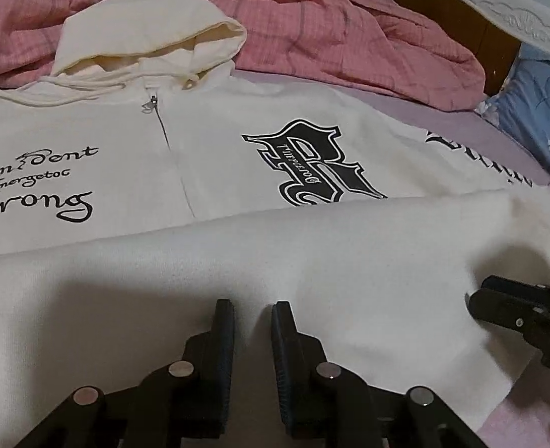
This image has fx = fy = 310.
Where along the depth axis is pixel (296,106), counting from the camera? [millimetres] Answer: approximately 314 millimetres
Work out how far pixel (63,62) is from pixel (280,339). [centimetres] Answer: approximately 39.4 centimetres
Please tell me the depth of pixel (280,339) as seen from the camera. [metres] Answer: approximately 0.098 metres
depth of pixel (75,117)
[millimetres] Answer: approximately 227 millimetres
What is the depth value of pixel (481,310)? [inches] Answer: approximately 5.9 inches
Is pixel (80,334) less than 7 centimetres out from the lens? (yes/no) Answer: no
